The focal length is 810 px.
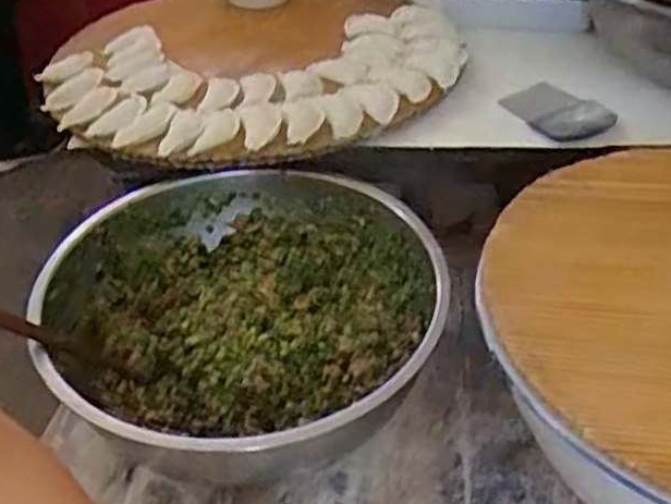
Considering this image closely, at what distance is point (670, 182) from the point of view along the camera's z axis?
62.0cm

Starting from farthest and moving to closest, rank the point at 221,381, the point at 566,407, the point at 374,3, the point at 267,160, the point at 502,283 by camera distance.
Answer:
the point at 374,3, the point at 267,160, the point at 221,381, the point at 502,283, the point at 566,407

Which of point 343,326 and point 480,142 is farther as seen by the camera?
point 480,142

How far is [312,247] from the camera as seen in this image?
0.728 m

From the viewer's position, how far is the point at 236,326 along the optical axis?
0.640 metres

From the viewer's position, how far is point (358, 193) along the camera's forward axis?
2.336 feet

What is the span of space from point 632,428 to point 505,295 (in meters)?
0.120

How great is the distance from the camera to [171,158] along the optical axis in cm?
71.4

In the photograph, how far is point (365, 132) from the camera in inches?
28.65

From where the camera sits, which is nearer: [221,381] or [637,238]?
[637,238]

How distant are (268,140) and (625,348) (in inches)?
14.29

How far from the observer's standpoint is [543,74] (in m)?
0.821

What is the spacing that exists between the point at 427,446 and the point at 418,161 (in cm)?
26.9

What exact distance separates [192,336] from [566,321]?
0.295 m

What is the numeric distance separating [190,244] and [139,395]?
181mm

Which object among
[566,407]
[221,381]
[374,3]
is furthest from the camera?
[374,3]

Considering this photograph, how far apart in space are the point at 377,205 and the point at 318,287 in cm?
9.1

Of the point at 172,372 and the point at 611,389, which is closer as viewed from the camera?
the point at 611,389

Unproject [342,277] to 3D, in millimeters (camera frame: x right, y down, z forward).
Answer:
(6, 21, 693)

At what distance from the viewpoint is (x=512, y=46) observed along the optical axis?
88.5 cm

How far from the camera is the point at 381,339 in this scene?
62.7 cm

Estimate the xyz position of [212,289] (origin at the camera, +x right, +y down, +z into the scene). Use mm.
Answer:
(-101, 31, 672)

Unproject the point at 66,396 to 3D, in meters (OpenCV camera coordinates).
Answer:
(-0.175, 0.094, 0.532)
